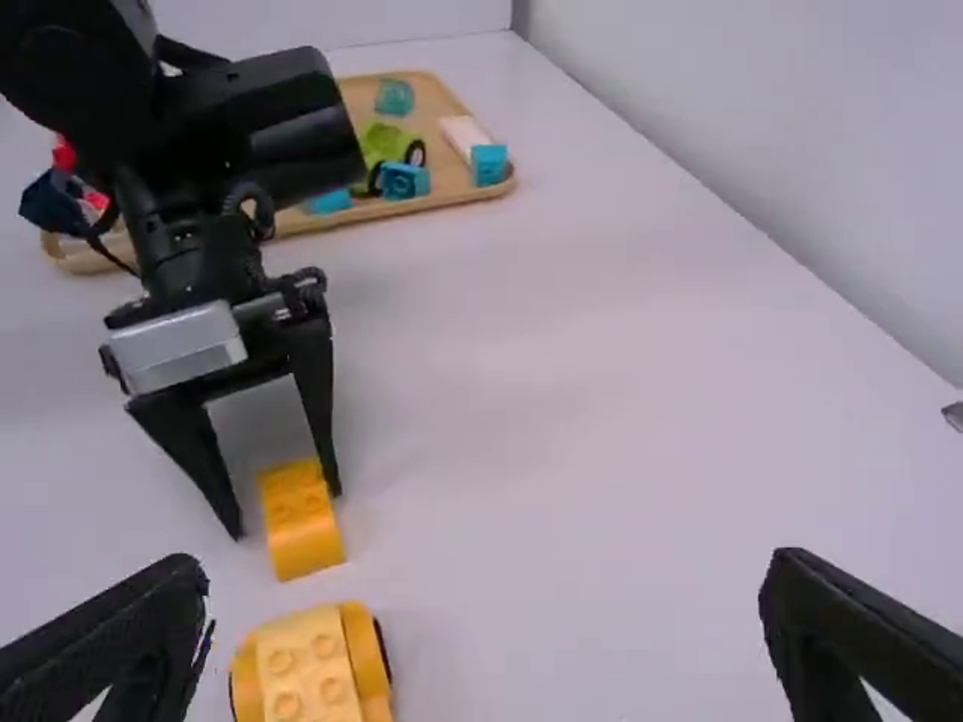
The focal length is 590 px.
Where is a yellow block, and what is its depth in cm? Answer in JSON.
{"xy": [301, 521], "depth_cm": 27.4}
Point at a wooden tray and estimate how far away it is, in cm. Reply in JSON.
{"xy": [431, 107], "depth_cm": 62.8}
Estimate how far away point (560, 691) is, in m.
0.250
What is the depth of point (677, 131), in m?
0.597
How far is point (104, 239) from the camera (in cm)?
42.9
